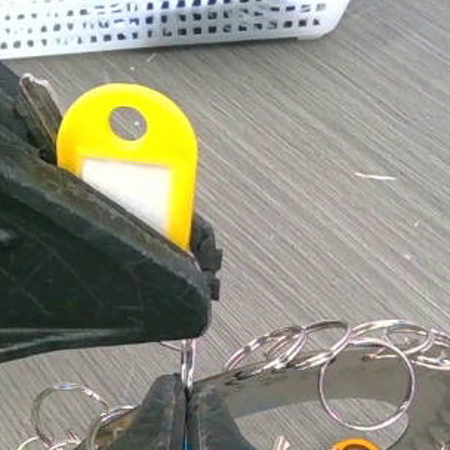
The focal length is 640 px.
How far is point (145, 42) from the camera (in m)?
0.449
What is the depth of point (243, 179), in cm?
39.8
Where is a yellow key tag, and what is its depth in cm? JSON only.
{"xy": [144, 170], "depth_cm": 10.1}
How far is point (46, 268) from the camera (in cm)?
10.6
